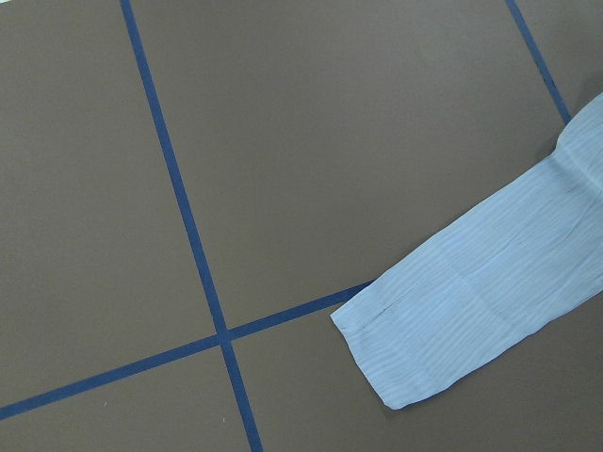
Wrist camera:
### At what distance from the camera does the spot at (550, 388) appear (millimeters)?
398 millimeters

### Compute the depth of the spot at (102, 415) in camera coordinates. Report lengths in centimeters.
37.8 centimeters

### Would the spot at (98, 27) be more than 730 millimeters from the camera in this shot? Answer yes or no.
No

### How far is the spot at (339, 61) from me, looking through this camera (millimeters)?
454 millimeters

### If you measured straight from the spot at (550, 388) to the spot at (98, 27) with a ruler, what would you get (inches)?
22.2 inches

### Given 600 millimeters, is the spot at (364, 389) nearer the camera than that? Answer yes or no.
Yes

